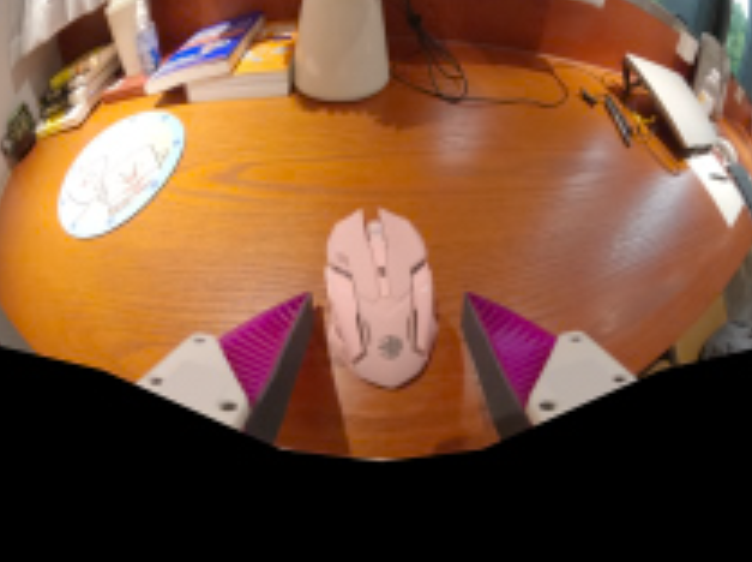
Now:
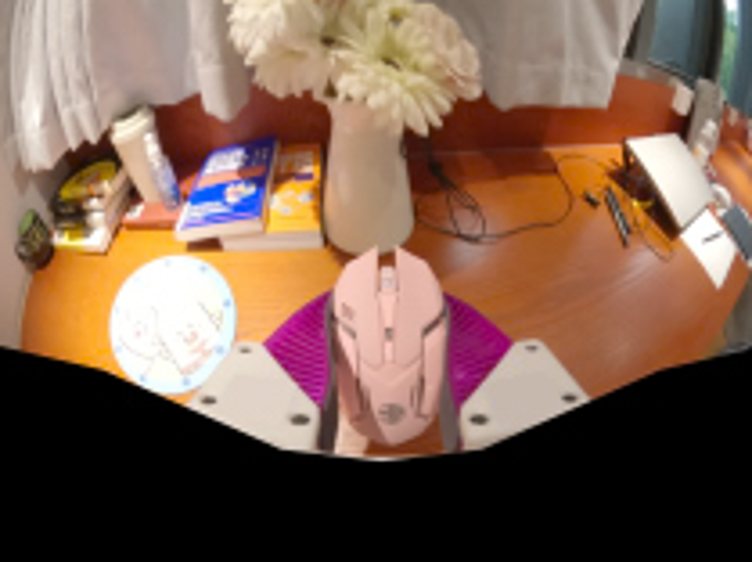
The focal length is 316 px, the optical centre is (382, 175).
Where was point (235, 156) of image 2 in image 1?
[219, 28]
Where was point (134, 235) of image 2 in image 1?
[111, 108]
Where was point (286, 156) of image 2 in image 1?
[268, 27]
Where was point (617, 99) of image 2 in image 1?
[616, 20]
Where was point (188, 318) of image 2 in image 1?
[136, 160]
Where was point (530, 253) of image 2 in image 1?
[518, 124]
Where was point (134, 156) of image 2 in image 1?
[124, 24]
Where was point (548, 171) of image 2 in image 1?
[543, 70]
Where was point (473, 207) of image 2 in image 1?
[457, 77]
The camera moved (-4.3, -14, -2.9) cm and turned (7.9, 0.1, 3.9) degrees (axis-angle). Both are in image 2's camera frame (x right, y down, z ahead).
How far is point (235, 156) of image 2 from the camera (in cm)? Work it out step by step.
Same point in image 1: (219, 28)
Lens distortion: too large to triangulate
Depth ≈ 51.0 cm
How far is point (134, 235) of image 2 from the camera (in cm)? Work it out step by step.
Same point in image 1: (111, 108)
Lens distortion: too large to triangulate
Depth ≈ 41.2 cm
